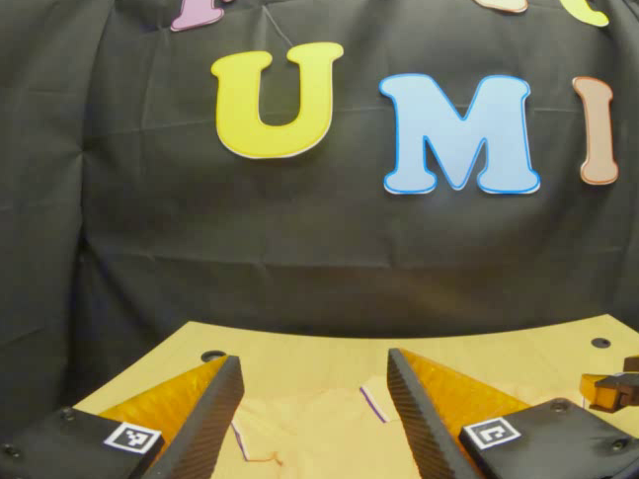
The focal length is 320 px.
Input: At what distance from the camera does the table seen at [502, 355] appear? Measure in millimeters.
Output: 595
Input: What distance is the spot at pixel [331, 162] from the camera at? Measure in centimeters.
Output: 77.2
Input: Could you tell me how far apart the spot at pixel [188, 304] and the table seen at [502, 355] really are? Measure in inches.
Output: 33.5
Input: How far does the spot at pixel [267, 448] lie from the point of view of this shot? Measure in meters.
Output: 0.377
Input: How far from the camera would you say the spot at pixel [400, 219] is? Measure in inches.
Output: 29.8
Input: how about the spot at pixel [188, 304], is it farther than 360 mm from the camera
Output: yes
